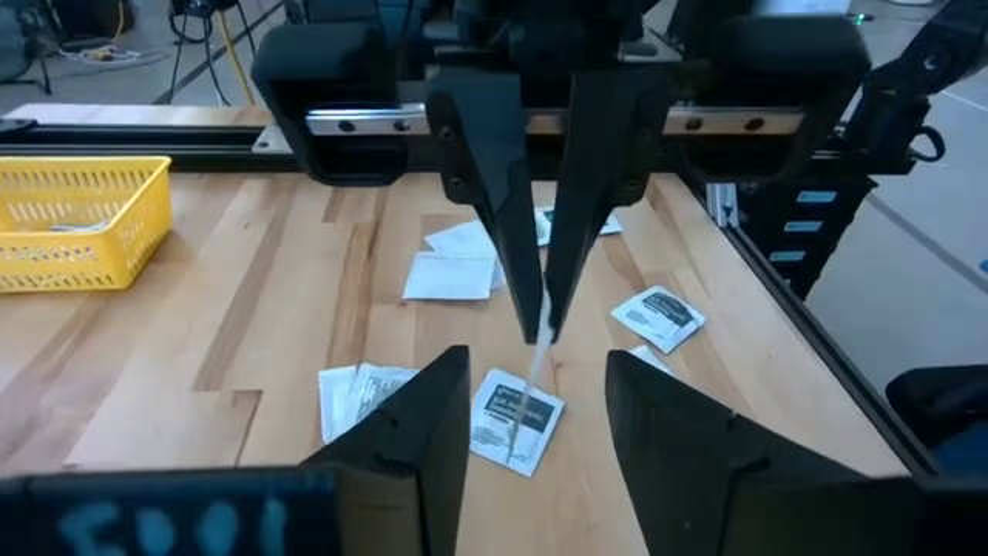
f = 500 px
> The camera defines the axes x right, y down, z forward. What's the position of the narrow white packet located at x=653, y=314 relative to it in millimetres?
(111, 23, 357)
